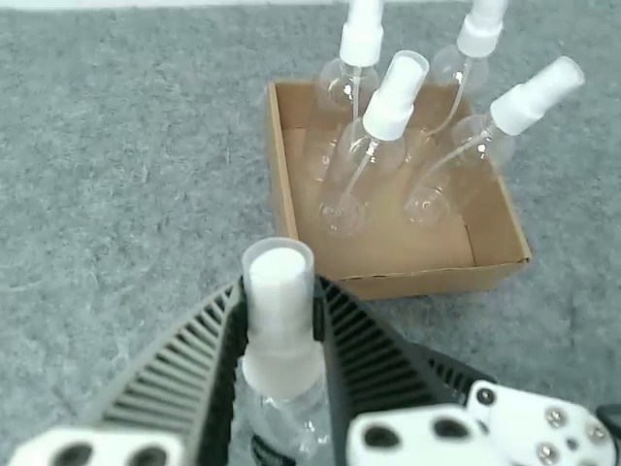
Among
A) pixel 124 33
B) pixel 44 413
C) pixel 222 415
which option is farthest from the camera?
pixel 124 33

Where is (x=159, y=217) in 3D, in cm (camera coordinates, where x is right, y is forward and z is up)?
(-12.2, 35.5, 1.5)

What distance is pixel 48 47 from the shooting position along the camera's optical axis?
410mm

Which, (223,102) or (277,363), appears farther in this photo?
(223,102)

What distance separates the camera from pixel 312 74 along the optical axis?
43.1cm

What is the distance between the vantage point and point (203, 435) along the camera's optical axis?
78mm

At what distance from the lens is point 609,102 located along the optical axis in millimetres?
463

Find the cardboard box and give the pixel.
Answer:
[292, 185]

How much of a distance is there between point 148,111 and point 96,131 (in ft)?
0.154

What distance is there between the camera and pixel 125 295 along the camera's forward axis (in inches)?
13.06

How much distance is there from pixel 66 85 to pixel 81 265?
171 millimetres

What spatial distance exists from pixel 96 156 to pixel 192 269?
128 mm

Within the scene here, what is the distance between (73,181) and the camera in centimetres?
35.8

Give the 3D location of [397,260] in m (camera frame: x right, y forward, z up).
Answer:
(0.076, 0.378, -0.021)

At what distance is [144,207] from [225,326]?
27.8 cm

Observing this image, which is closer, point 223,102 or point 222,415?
point 222,415

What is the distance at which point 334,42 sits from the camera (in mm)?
453

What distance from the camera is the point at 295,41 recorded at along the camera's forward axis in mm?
446
